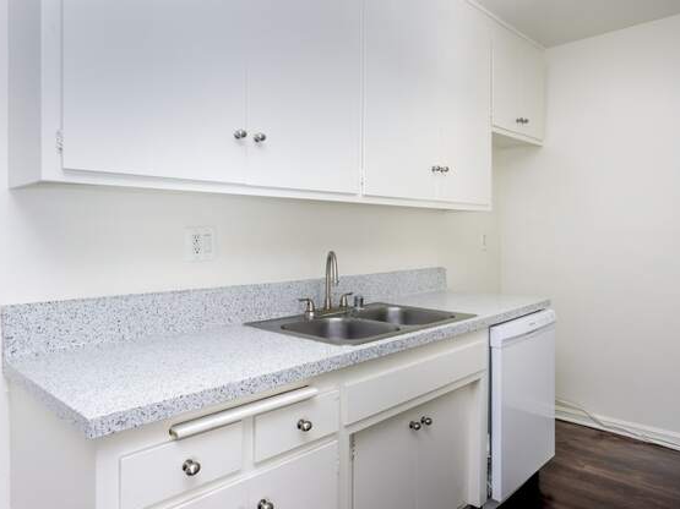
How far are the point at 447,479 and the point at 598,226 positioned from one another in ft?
6.42

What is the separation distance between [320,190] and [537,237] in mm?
2152

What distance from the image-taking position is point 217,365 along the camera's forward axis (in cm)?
124

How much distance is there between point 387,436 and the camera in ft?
5.35

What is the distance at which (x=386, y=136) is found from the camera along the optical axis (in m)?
1.95

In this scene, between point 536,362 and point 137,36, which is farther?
point 536,362

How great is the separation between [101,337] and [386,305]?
120 centimetres

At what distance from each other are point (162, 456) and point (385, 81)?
59.4 inches

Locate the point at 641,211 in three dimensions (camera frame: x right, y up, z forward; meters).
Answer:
(1.75, 0.25, 2.90)

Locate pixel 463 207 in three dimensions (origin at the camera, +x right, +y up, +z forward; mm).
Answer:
(597, 227, 2416)

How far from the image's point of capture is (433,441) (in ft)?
5.93

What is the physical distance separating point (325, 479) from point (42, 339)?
33.3 inches

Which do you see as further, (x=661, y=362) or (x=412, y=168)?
(x=661, y=362)

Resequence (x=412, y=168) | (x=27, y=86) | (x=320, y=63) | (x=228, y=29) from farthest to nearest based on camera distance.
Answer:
(x=412, y=168) → (x=320, y=63) → (x=228, y=29) → (x=27, y=86)

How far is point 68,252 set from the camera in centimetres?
142

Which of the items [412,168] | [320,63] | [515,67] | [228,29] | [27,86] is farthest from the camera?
[515,67]

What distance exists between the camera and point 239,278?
1844mm

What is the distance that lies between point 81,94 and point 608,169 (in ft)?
9.50

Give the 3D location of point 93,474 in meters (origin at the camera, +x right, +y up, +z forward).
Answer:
(-0.46, -0.41, 0.94)

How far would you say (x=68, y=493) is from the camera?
3.42 feet

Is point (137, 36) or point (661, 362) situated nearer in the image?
point (137, 36)

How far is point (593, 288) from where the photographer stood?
3.10m

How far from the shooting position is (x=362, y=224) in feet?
7.81
